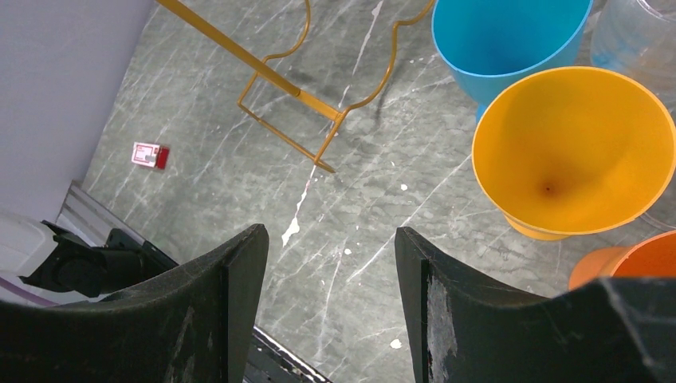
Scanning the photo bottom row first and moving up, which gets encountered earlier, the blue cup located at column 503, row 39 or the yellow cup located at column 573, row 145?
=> the yellow cup
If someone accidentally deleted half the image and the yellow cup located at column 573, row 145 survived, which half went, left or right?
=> left
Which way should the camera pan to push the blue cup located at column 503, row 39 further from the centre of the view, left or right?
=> left
